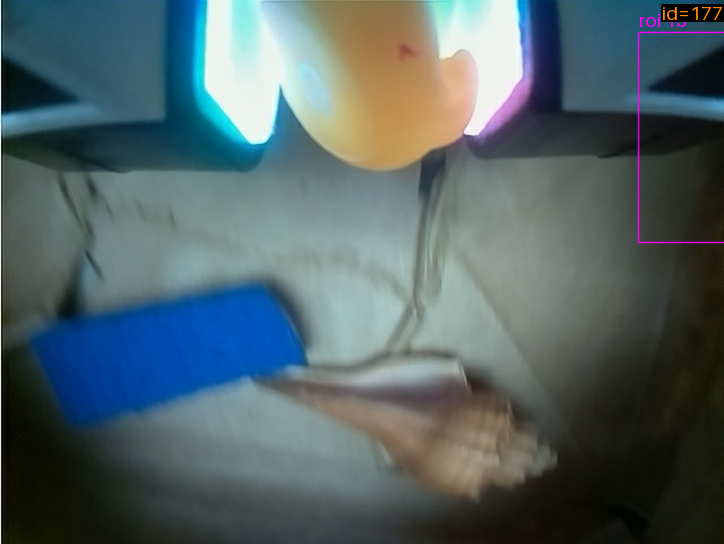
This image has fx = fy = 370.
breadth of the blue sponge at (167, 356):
2.5 cm
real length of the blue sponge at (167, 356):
6.6 cm
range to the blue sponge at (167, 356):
9.3 cm
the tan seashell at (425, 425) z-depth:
9.8 cm
